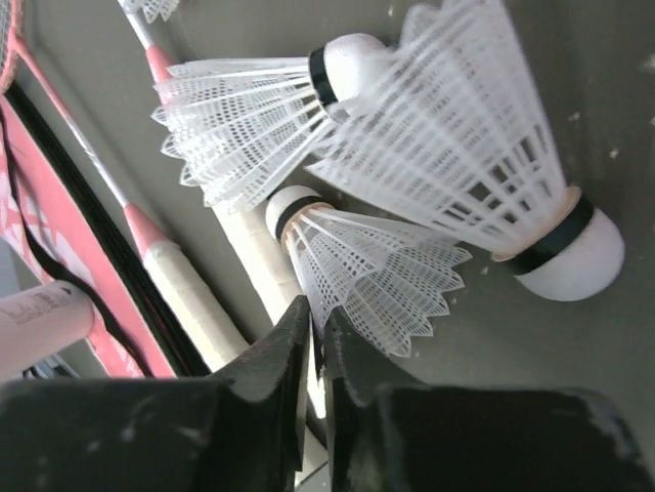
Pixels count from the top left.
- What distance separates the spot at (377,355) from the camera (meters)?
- Looks like 0.091 m.
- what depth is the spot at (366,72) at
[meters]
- About 0.125 m from the camera.
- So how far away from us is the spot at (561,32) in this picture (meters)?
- It's roughly 0.107 m from the lens.
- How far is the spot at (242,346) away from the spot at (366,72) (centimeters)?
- It comes to 16.2 cm.
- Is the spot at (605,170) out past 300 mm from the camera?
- No
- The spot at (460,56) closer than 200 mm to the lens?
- Yes
